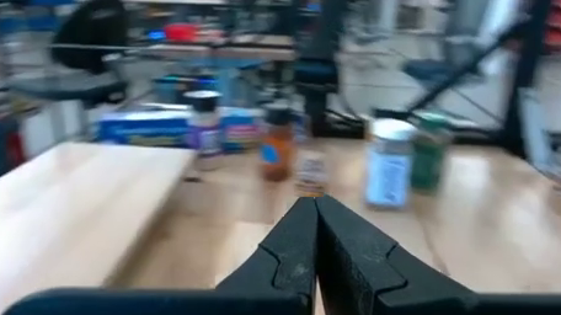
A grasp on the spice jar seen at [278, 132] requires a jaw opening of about four centimetres.
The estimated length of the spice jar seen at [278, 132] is eleven centimetres.
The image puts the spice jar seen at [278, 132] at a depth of fifty-five centimetres.
